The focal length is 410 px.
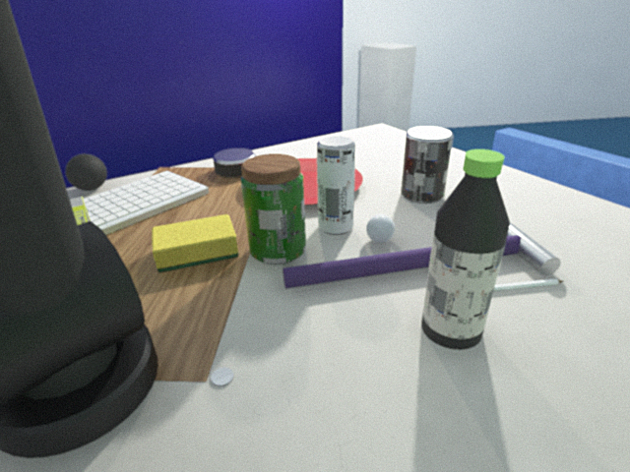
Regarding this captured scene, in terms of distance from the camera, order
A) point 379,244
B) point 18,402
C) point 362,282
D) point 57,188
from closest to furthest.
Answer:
point 57,188
point 18,402
point 362,282
point 379,244

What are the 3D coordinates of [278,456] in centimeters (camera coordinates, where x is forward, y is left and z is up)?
(31.1, 2.8, -16.8)

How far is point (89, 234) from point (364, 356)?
0.265 meters

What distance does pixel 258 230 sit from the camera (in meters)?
0.506

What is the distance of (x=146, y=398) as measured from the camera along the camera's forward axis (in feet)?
1.180

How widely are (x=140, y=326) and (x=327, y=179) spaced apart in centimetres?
30.3

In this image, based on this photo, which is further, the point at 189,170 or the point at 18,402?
the point at 189,170

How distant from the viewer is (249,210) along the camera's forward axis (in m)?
0.500

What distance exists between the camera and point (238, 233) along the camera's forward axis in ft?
1.990

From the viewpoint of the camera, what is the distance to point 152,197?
68.6 centimetres

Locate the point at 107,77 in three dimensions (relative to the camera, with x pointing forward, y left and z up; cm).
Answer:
(90.5, 45.9, 35.2)

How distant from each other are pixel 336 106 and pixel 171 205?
725 mm

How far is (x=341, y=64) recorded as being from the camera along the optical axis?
3.907ft

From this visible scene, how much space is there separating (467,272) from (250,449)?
9.00 inches

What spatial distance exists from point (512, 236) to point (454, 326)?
0.689 feet

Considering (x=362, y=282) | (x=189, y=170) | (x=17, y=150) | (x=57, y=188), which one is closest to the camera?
(x=17, y=150)

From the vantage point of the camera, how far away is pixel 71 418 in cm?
30.5

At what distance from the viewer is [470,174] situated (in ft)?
1.082

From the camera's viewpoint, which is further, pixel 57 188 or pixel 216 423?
pixel 216 423

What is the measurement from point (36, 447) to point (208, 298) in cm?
20.9

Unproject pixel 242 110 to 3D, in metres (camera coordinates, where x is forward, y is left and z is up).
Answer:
(1.097, 0.194, 0.337)

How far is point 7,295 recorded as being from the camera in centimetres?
26.2
